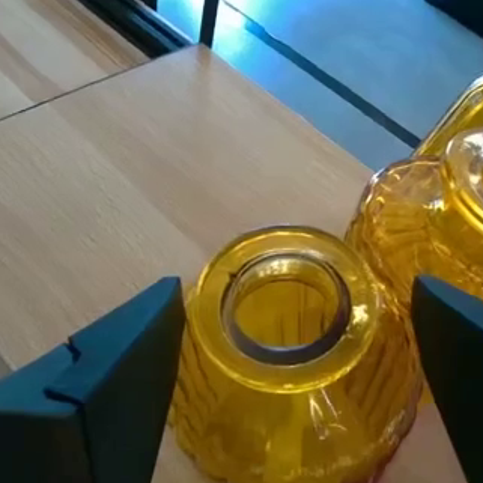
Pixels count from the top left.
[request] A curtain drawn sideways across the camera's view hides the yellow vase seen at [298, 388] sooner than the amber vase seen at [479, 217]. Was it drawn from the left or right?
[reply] left
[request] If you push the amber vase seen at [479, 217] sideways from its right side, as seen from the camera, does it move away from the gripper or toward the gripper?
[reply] toward the gripper
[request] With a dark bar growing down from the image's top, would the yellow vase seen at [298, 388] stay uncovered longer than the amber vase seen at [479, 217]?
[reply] yes
